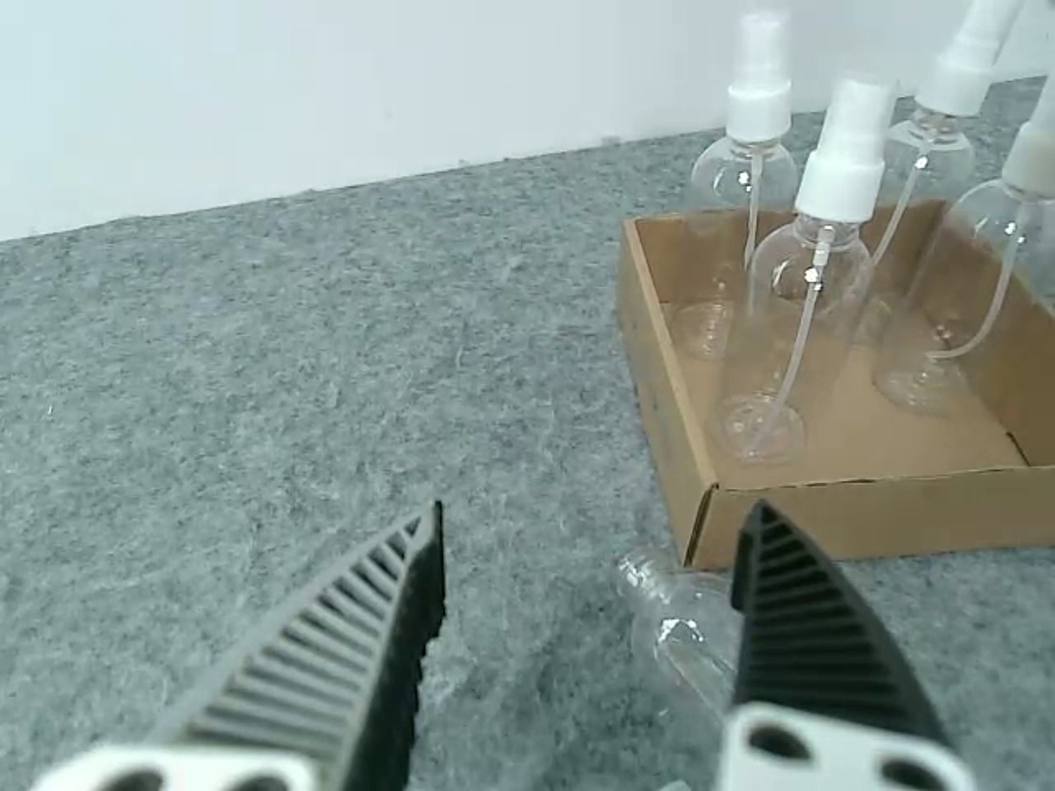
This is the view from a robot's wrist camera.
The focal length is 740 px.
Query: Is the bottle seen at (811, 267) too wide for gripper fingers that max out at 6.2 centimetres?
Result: No.
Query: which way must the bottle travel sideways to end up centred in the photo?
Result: Left.
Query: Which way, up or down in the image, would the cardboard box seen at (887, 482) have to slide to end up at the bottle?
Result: Up.
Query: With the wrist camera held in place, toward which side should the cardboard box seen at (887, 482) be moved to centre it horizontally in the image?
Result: Left.
